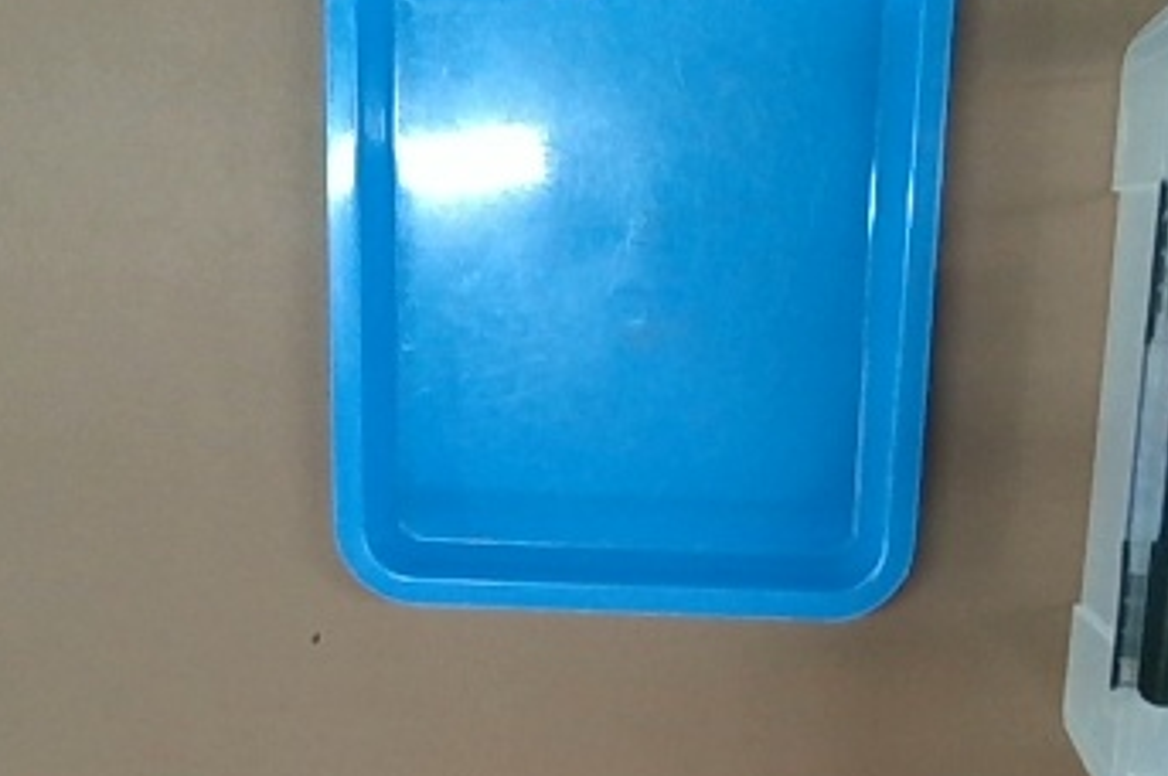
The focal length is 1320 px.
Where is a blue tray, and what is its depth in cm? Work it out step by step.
Position in the image: (638, 62)
Edge pixels: (333, 215), (935, 226)
Size in the image = sqrt((935 - 333)^2 + (226 - 215)^2) = 602 px
Actual size ≈ 26.1 cm
Depth = focal length * actual size / size in the image = 1320 * 26.1 / 602 = 57.2 cm
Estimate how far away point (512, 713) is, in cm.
64.7
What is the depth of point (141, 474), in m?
0.63
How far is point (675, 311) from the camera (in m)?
0.60
